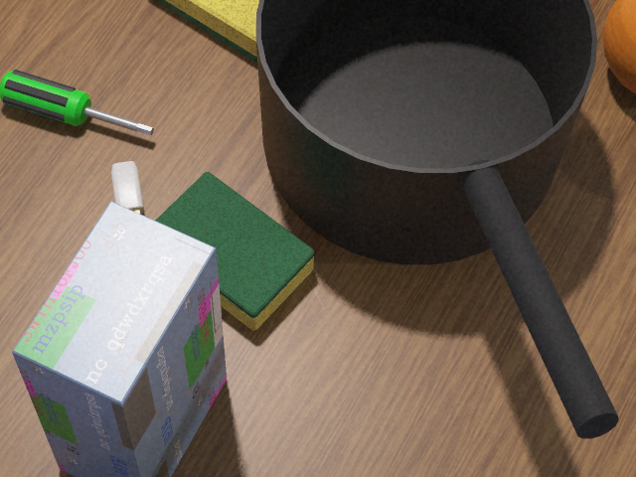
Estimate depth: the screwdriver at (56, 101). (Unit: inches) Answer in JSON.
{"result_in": 35.6}
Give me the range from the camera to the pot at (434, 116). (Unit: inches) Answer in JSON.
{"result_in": 36.6}
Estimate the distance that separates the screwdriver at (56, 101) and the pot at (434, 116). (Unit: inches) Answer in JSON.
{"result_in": 9.6}
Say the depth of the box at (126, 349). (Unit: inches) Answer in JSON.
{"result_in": 26.3}
